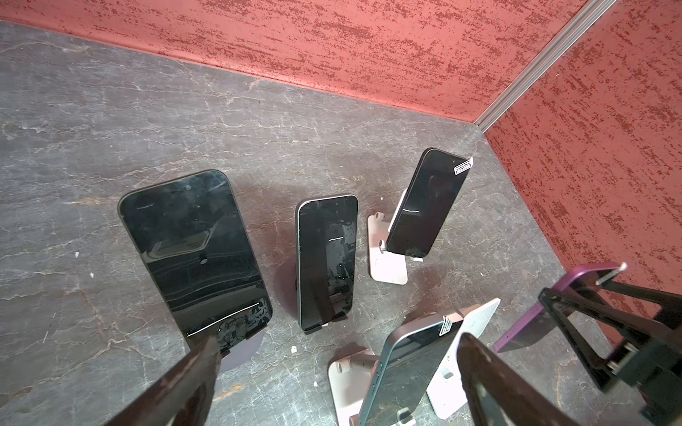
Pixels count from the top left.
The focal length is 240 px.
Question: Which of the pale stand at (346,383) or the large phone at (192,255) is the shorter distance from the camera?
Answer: large phone

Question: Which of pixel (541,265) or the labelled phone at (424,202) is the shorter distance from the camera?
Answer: labelled phone at (424,202)

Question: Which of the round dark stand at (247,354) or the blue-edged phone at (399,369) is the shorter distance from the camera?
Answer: blue-edged phone

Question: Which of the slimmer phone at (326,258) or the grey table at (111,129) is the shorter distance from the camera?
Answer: slimmer phone

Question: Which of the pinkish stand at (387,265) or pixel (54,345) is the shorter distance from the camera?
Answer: pixel (54,345)

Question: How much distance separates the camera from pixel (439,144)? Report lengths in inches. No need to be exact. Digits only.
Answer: 25

